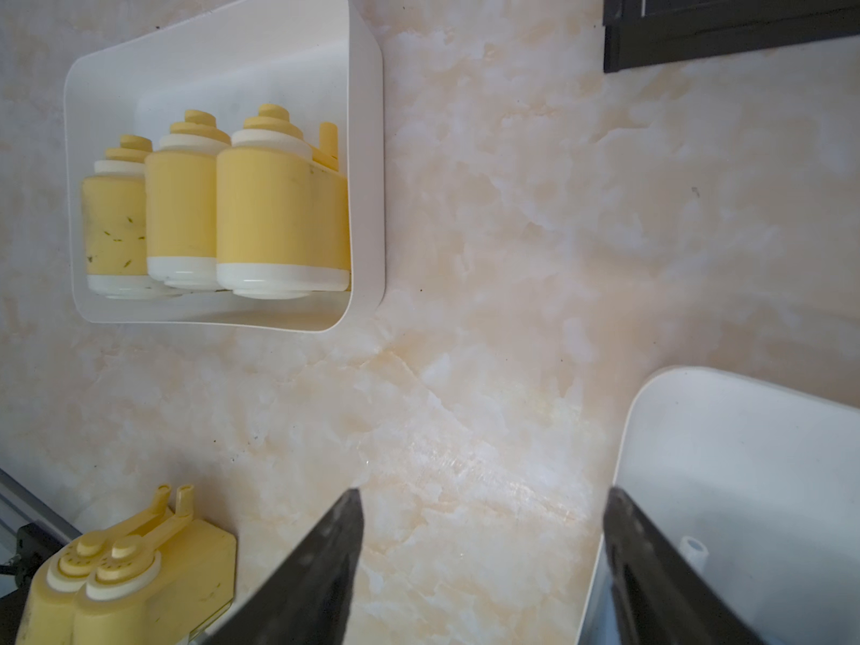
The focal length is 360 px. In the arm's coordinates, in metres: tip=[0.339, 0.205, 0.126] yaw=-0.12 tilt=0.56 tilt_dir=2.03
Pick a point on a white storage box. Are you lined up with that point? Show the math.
White storage box: at (288, 52)
Where the gripper would land: (551, 407)
Error right in the picture ≈ -0.187 m
Error up in the picture ≈ 0.220 m
Picture right, in the arm's axes = (cos(yaw), sin(yaw)) = (cos(-0.12), sin(-0.12)) = (0.993, -0.120)
Picture up, in the arm's axes = (-sin(yaw), cos(yaw)) = (0.120, 0.993)
Move = error right × picture right + error up × picture up = -0.187 × (0.993, -0.120) + 0.220 × (0.120, 0.993) = (-0.159, 0.241) m
New position = tip + move = (0.339, 0.205) + (-0.159, 0.241) = (0.180, 0.446) m
Length of the move = √((-0.159)² + 0.241²) = 0.289 m
Lined up (within 0.02 m)? 0.289 ≥ 0.02, so no
